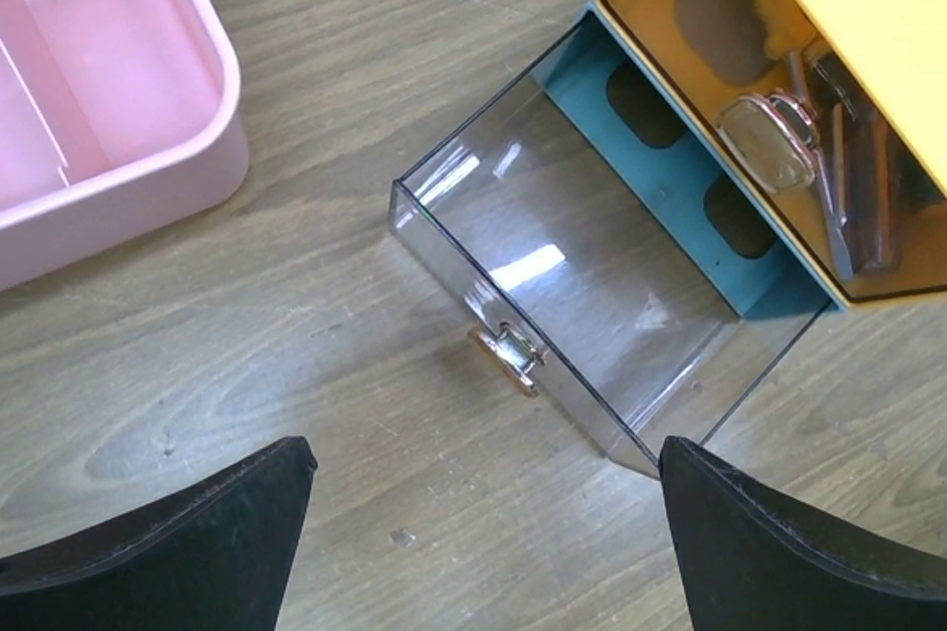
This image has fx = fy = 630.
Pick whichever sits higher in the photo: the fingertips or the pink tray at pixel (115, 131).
the pink tray at pixel (115, 131)
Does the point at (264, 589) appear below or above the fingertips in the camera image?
below
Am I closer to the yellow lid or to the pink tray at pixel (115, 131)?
yellow lid
